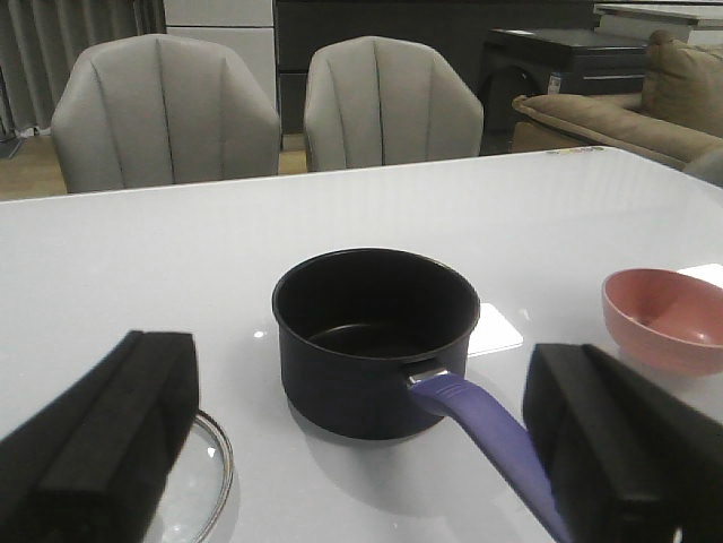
Of the pot at [348, 390] and pixel [684, 448], the camera is farther from the pot at [348, 390].
The estimated depth of pixel [411, 128] from the camera is 144.1 cm.
The camera is separated from pixel [255, 419] by 44.7 cm.
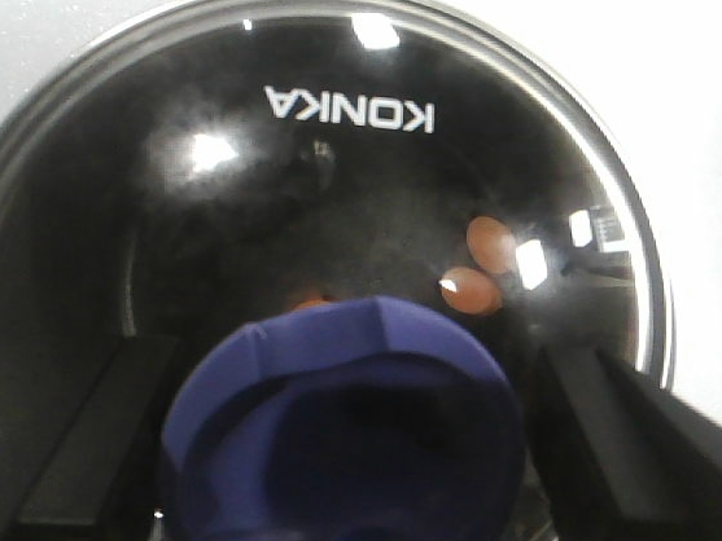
Of the knob at [342, 443] and pixel [418, 193], the camera is farther from pixel [418, 193].
The estimated depth of pixel [16, 513] from the camera is 6.9 cm.
The camera is separated from pixel [358, 38] by 21.3 cm.
